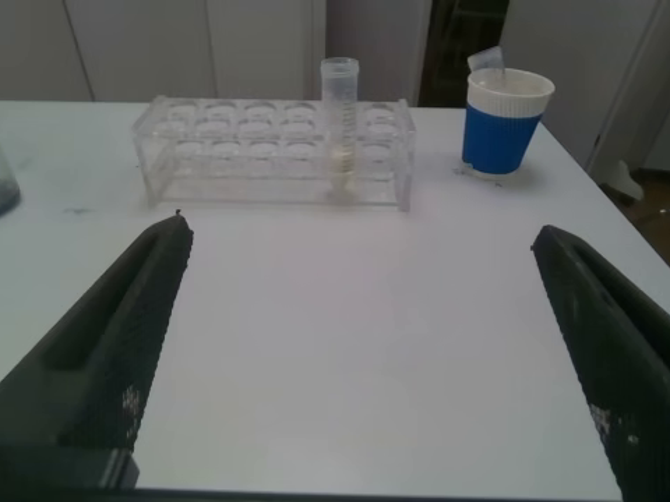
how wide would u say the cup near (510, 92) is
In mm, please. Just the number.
63
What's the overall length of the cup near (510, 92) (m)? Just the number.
0.102
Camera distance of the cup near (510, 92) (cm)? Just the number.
43.4
